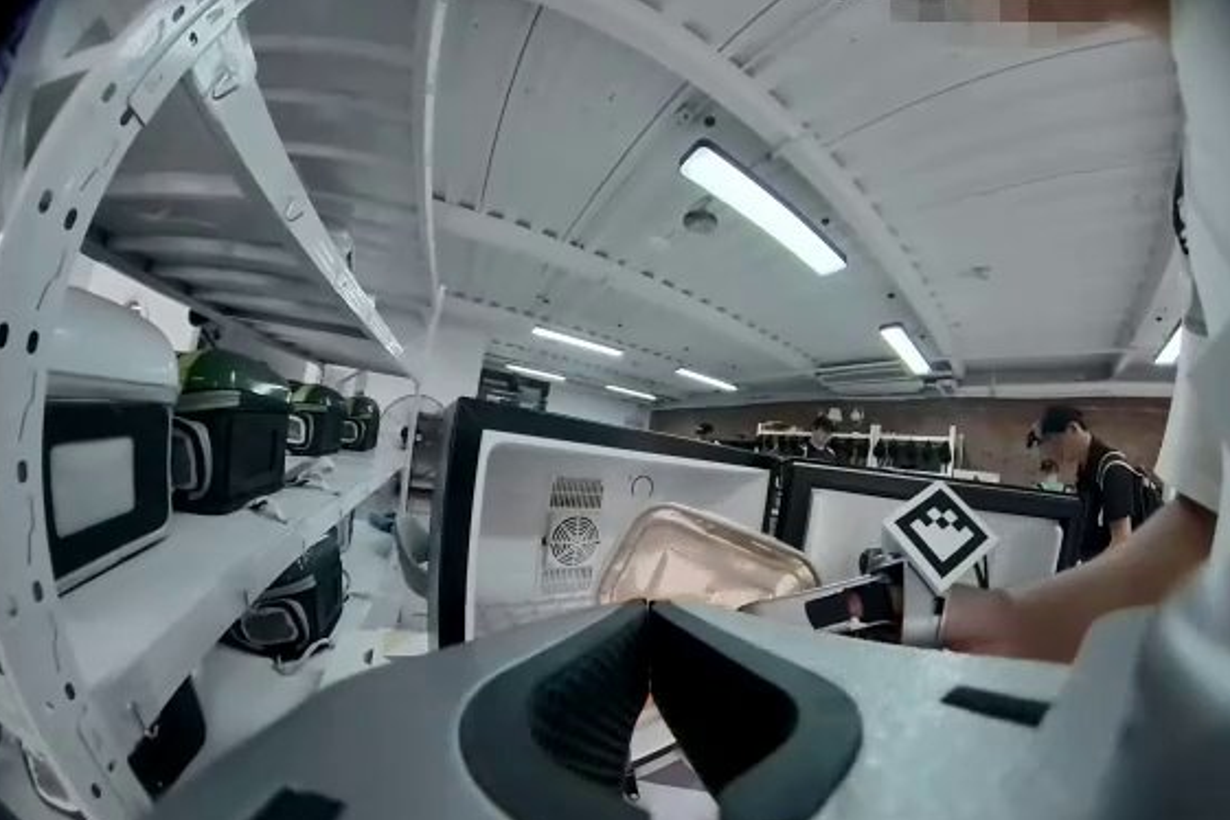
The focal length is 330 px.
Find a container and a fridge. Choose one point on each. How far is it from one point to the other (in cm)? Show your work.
Container: at (700, 551), depth ≈ 26.0 cm
Fridge: at (560, 525), depth ≈ 49.4 cm
Difference in the image plane ≈ 17.6 cm
Depth difference = 49.4 − 26.0 = 23.4 cm
Distance = √(difference in the image plane² + depth difference²) = √(17.6² + 23.4²) = 29.3 cm
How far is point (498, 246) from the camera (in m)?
2.38
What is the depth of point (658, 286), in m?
3.06
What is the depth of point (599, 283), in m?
2.94
